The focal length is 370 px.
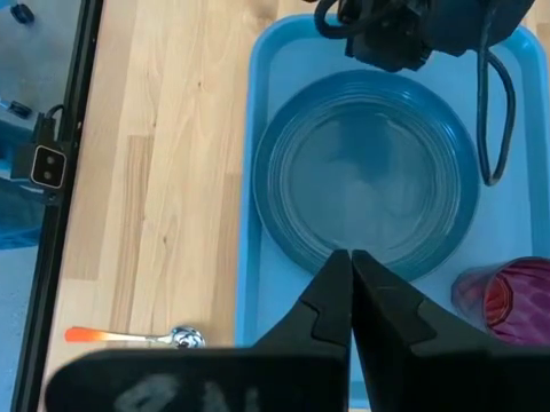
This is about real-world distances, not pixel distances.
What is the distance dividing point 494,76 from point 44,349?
62.5 cm

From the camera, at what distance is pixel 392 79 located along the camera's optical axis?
0.416 m

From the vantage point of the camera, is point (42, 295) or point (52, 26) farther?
point (52, 26)

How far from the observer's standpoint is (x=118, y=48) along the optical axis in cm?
50.2

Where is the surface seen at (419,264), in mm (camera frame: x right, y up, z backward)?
(158, -64, -392)

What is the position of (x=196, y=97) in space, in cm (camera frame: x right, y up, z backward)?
(-9.7, 13.6, -47.6)

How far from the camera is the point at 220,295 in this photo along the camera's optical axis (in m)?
0.433

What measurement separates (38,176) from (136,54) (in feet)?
0.642

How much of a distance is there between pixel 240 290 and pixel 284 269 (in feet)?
0.179

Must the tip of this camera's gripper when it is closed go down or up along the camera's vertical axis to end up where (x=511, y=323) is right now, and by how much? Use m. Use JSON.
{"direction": "down", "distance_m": 0.080}

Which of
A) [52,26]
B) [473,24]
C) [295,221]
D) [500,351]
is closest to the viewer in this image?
[500,351]

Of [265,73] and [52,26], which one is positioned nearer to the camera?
[265,73]

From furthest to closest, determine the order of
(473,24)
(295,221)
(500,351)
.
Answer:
(295,221) → (473,24) → (500,351)

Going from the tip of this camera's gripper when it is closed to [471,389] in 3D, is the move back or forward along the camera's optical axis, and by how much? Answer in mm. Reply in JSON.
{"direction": "back", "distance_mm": 69}

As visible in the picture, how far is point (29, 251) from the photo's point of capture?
135.2 cm

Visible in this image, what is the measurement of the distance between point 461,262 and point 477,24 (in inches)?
10.59

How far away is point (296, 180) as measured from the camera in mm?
437

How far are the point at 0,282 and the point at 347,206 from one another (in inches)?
55.10

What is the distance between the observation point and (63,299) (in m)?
0.455

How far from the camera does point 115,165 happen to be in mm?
475

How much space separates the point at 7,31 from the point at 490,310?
1810mm

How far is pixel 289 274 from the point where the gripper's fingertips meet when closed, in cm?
32.1

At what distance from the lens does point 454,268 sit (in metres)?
0.402

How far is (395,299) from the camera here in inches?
2.89

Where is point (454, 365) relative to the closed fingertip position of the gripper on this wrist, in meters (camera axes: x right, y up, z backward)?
(0.001, -0.001, 0.066)

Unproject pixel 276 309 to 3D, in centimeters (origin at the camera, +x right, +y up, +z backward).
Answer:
(0.3, -11.7, -42.0)

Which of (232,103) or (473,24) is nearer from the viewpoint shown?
(473,24)
